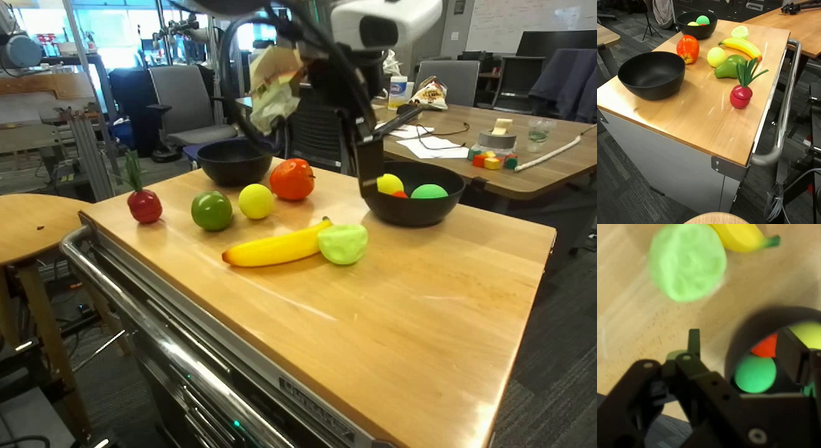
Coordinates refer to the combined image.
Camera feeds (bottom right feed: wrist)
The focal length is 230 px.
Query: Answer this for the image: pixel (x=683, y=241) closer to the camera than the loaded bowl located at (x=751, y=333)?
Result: Yes
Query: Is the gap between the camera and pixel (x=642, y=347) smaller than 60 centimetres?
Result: Yes
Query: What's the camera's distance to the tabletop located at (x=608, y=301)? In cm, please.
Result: Around 23.4 centimetres
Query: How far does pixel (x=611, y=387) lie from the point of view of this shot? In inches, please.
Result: Around 12.3 inches
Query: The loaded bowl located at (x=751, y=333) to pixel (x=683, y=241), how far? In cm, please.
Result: Around 13.2 centimetres
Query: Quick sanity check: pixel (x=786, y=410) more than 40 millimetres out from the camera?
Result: Yes
